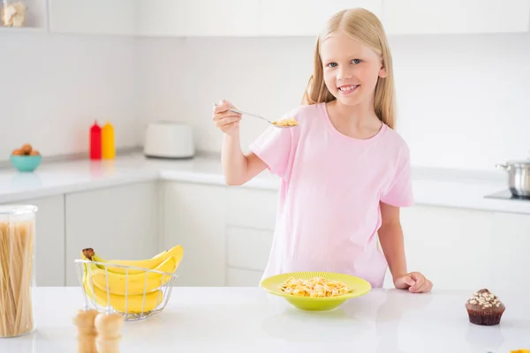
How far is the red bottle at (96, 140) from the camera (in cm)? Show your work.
Edge pixels: (96, 120), (95, 159)
Physical size ~ 17.4 cm
Apparent size = sqrt((96 - 95)**2 + (159 - 120)**2) = 39 px
Focal length ~ 1130 px
Distance = focal length * physical size / apparent size = 1130 * 17.4 / 39 = 504.2 cm
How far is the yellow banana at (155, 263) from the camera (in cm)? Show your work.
Edge pixels: (82, 258), (183, 255)
Physical size ~ 21.6 cm
Apparent size = sqrt((183 - 82)**2 + (258 - 255)**2) = 101 px
Distance = focal length * physical size / apparent size = 1130 * 21.6 / 101 = 241.7 cm
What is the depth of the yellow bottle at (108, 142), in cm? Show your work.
Edge pixels: (107, 122), (108, 159)
Physical size ~ 16.7 cm
Apparent size = sqrt((108 - 107)**2 + (159 - 122)**2) = 37 px
Distance = focal length * physical size / apparent size = 1130 * 16.7 / 37 = 510.0 cm
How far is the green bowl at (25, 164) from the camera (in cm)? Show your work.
Edge pixels: (10, 160), (41, 160)
Physical size ~ 12.3 cm
Apparent size = 41 - 10 = 31 px
Distance = focal length * physical size / apparent size = 1130 * 12.3 / 31 = 448.4 cm
